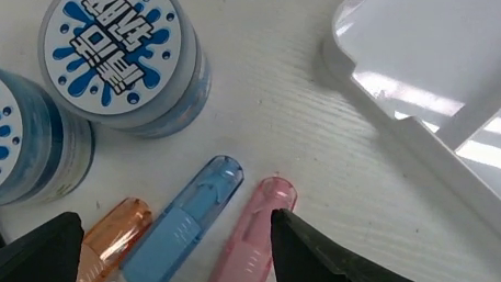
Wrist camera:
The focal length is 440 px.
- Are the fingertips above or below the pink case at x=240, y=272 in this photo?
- Above
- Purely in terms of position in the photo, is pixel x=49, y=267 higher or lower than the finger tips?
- Lower
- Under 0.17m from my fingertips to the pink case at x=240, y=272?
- Yes
